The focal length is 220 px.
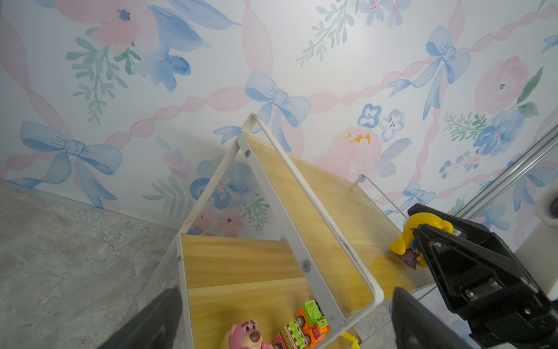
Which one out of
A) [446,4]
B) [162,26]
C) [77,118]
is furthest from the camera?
[446,4]

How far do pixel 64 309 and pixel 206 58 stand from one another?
0.413 meters

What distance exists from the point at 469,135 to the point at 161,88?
2.594ft

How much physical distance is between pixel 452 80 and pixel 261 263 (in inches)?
23.30

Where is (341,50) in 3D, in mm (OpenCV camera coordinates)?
(124, -228, 426)

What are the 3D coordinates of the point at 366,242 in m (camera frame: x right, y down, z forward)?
(0.096, 0.069, 0.235)

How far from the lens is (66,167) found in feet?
1.370

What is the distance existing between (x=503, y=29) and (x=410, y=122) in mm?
257

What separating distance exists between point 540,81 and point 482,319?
73.5cm

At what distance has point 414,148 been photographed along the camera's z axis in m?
0.596

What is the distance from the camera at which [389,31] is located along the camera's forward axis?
0.429 m

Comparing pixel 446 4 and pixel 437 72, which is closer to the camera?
pixel 446 4

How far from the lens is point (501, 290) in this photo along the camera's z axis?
0.178 metres

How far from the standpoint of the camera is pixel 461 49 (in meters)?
0.479

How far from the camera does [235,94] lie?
42.2 cm

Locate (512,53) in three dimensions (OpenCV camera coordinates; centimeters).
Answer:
(56.5, -27.4, 51.1)

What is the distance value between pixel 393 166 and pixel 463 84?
0.246m

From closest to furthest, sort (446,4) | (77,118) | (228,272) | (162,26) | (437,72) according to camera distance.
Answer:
(228,272)
(162,26)
(77,118)
(446,4)
(437,72)

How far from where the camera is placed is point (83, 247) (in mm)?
383

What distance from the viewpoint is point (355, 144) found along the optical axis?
0.547m

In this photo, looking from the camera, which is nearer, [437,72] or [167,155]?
[167,155]

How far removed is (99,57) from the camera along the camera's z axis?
0.347 metres
